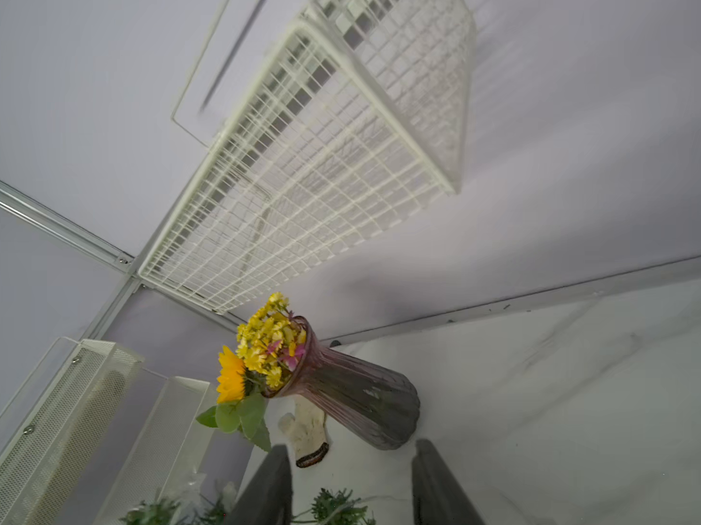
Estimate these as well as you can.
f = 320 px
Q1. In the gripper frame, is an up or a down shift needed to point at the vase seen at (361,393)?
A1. down

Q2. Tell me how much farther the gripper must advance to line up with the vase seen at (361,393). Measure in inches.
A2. approx. 9.7 inches

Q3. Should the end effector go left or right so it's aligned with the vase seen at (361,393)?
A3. right

